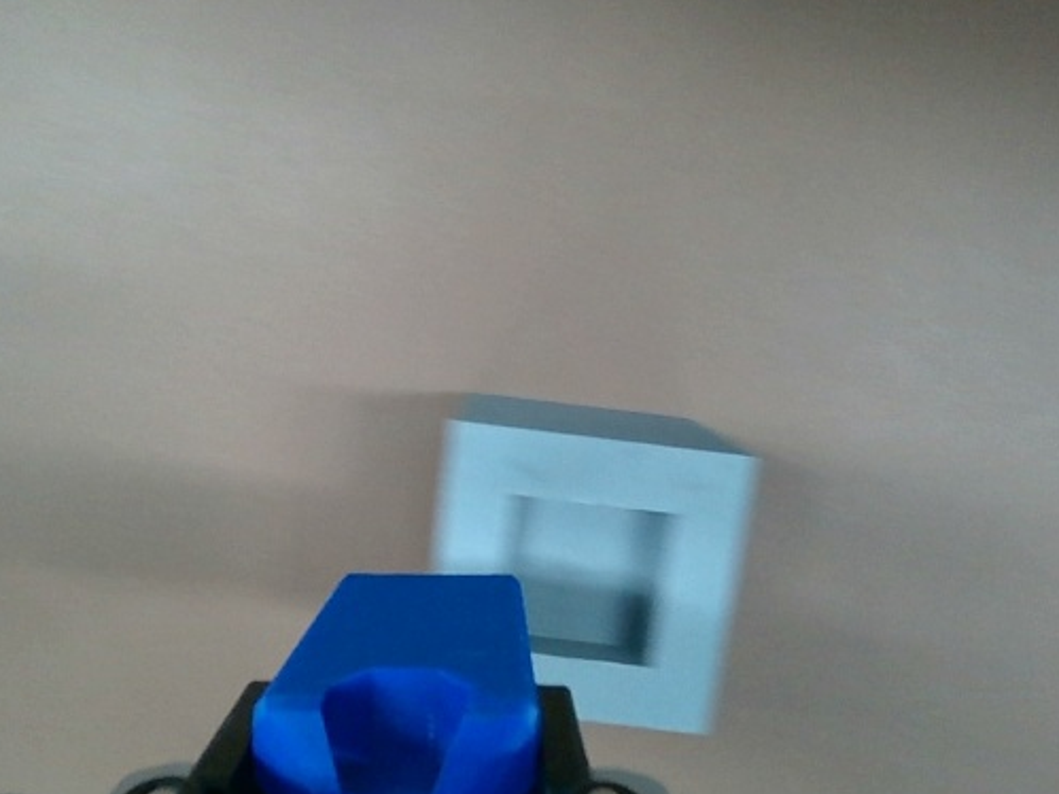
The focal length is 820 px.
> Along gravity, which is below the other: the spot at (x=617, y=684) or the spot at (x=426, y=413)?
The spot at (x=426, y=413).
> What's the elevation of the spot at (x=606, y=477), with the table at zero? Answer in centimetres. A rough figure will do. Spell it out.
Eight centimetres.
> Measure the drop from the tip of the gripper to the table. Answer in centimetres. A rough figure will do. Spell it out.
Seventeen centimetres.
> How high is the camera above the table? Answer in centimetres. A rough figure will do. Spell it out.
Thirty-two centimetres.
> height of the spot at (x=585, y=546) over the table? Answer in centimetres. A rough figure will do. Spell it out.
Seven centimetres.
